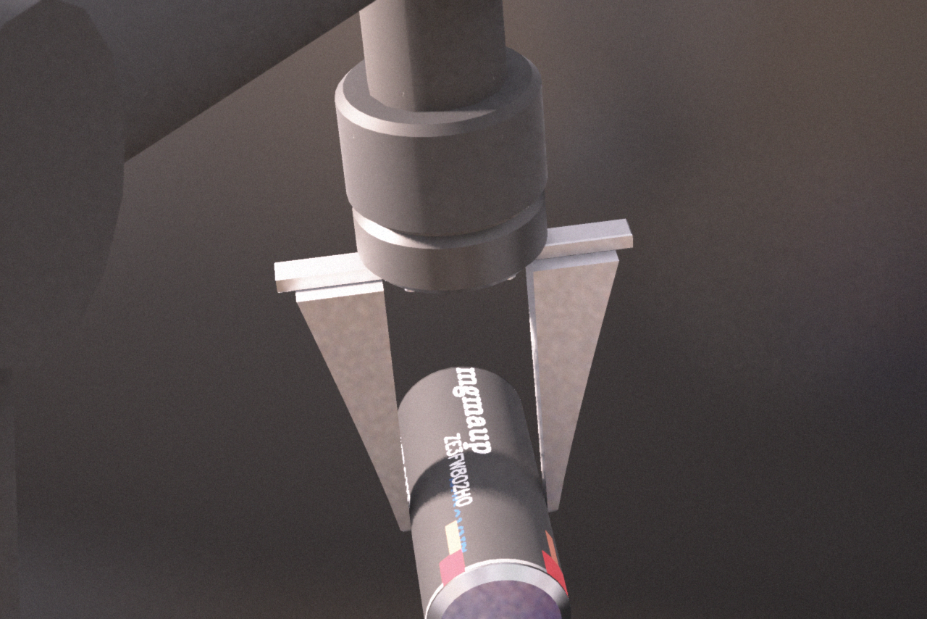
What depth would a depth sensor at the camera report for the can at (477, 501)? 755 mm
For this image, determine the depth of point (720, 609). 1038 mm
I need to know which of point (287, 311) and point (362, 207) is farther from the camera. point (287, 311)
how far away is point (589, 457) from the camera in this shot 1016 mm
